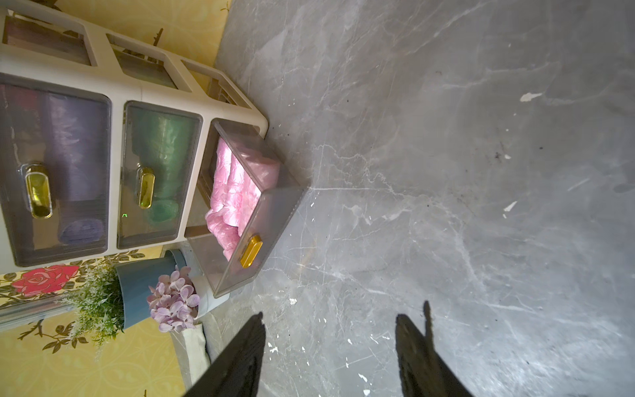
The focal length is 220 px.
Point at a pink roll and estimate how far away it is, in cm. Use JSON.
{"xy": [219, 175], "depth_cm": 31.3}
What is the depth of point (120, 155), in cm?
22.1
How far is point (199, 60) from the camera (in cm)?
43.5
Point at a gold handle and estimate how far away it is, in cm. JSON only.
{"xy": [254, 244], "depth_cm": 25.9}
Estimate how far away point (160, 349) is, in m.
0.691
